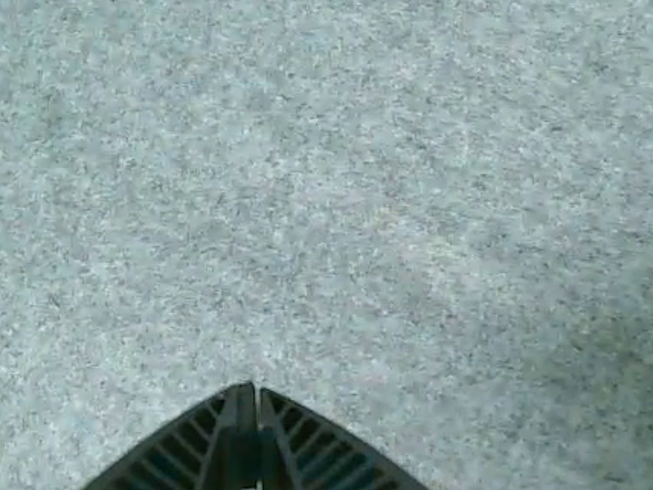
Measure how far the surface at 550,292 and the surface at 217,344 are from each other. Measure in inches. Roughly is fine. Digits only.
6
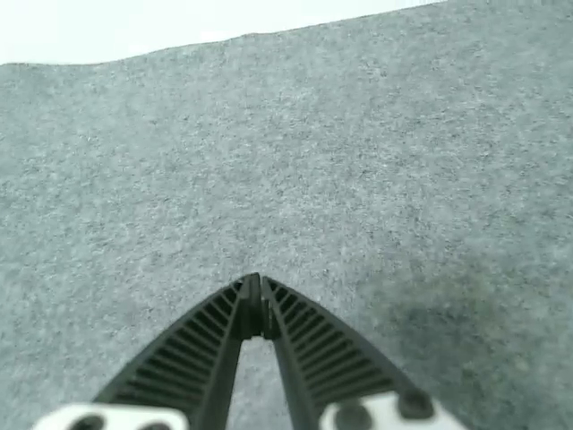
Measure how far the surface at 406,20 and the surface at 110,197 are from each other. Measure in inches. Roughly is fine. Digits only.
14
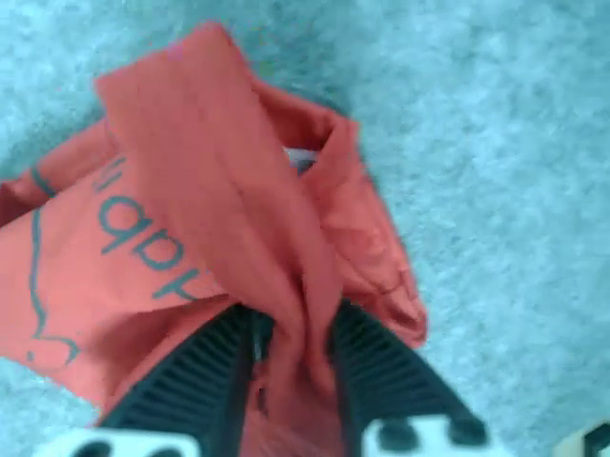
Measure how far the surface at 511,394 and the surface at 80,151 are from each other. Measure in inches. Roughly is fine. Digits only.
8
